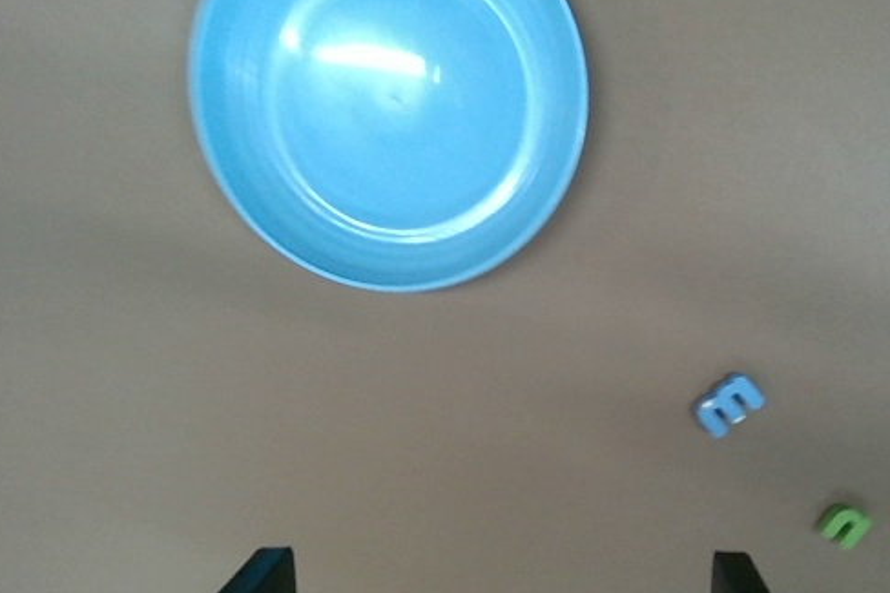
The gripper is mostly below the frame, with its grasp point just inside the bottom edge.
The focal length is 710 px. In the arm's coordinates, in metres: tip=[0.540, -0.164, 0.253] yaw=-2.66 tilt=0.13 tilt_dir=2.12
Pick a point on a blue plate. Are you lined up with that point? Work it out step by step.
Blue plate: pixel (389, 97)
Going straight down, the gripper lands at: (525, 334)
Error right in the image ≈ -0.070 m
Error up in the image ≈ 0.132 m
Image right, in the arm's axes = (cos(yaw), sin(yaw)) = (cos(-2.66), sin(-2.66)) = (-0.886, -0.463)
Image up, in the arm's axes = (-sin(yaw), cos(yaw)) = (0.463, -0.886)
Move = error right · image right + error up · image up = -0.070 · (-0.886, -0.463) + 0.132 · (0.463, -0.886) = (0.123, -0.085) m
New position = tip + move = (0.540, -0.164) + (0.123, -0.085) = (0.663, -0.249) m
Length of the move = √(0.123² + (-0.085)²) = 0.150 m
Lined up (within 0.02 m)? 0.150 ≥ 0.02, so no
